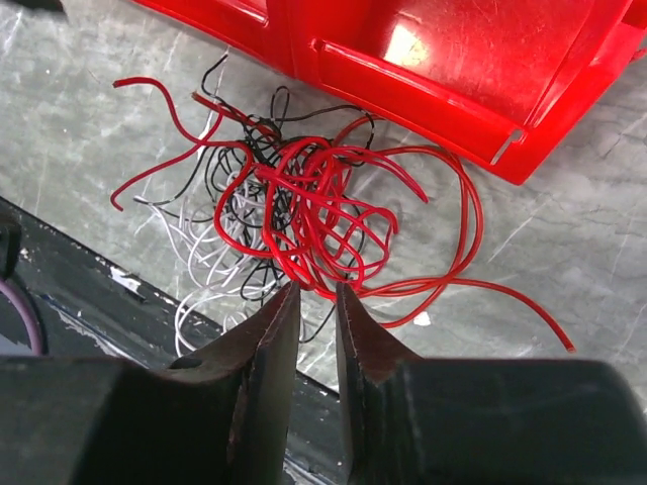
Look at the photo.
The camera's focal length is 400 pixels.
1. The surface at column 413, row 192 is how far from the surface at column 512, row 237? [meters]
about 0.056 m
2. What is the distance between the camera and the surface at column 512, row 237? [meters]
about 0.204 m
3. Does the surface at column 404, row 350 fall at a range of less than 0.2 m from the camera? (yes/no)
yes
4. How much farther than the surface at column 413, row 192 is the surface at column 79, row 25 from the camera? [meters]
about 0.063 m
5. From the surface at column 406, row 229, how far is the surface at column 229, row 440? [meters]
about 0.172 m
6. What distance is the surface at column 229, row 440 from the camera at? [meters]
about 0.066 m
